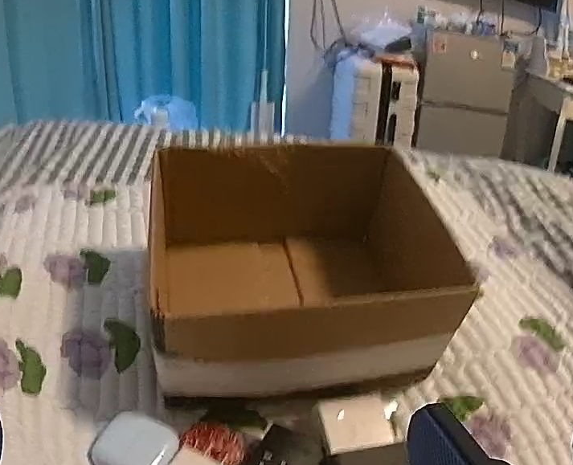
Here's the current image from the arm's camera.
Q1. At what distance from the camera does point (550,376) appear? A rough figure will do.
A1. 36 centimeters

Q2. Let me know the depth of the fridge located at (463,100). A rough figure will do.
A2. 181 centimeters

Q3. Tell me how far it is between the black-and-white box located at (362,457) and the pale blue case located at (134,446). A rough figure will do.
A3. 14 centimeters

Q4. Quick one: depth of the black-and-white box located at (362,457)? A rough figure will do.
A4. 28 centimeters

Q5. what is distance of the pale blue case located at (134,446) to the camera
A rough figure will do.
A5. 27 centimeters

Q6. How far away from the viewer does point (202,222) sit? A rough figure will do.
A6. 44 centimeters

